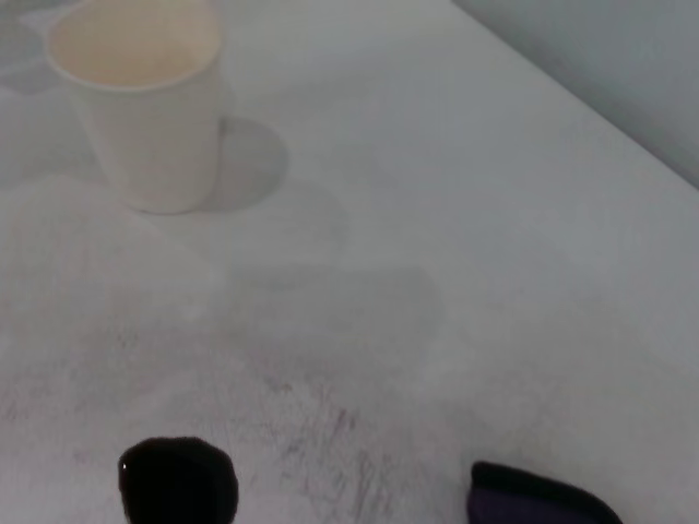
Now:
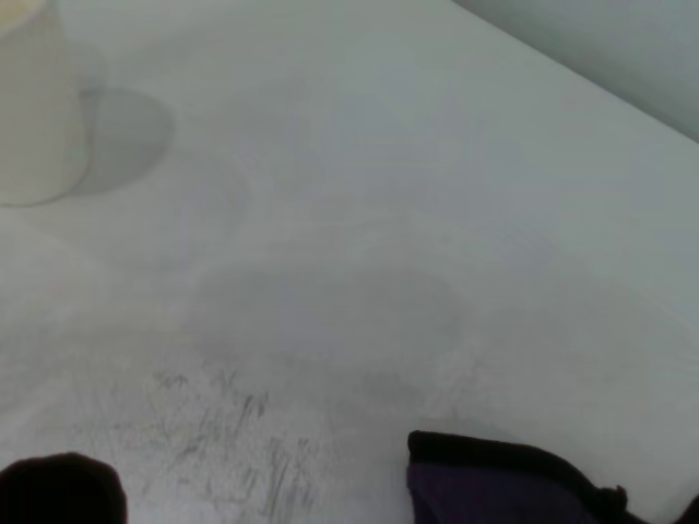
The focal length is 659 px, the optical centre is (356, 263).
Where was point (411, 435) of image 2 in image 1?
[475, 463]
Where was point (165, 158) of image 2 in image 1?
[281, 187]
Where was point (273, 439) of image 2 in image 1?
[362, 451]
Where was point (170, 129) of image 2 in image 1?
[286, 160]
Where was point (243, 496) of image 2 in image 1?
[334, 496]
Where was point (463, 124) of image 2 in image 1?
[545, 189]
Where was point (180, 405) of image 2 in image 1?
[285, 410]
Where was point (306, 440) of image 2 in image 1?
[389, 456]
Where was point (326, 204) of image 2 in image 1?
[417, 247]
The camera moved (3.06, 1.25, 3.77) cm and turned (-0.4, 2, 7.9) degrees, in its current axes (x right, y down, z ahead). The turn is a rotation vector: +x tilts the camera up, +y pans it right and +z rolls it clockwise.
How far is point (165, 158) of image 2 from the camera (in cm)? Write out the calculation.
Match in image 1: (281, 187)
Lens distortion: small
Without the rotation = (281, 187) rotated by (0.4, -2, -7.9) degrees = (247, 195)
Disparity in x = 247 − 165 = 82 px
Pixels from centre = 247 − 356 = -109 px
Depth = (focal length × move right − pixels from centre × move ahead) / disparity = (659 × 3.06 − (-109) × 3.77) / 82 = (2016.54 − (-410.93)) / 82 = 2427.47 / 82 = 29.6 cm
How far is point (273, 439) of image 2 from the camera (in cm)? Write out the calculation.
Match in image 1: (362, 451)
Lens distortion: small
Without the rotation = (362, 451) rotated by (0.4, -2, -7.9) degrees = (364, 445)
Disparity in x = 364 − 273 = 91 px
Pixels from centre = 364 − 356 = 8 px
Depth = (focal length × move right − pixels from centre × move ahead) / disparity = (659 × 3.06 − 8 × 3.77) / 91 = (2016.54 − 30.16) / 91 = 1986.38 / 91 = 21.8 cm
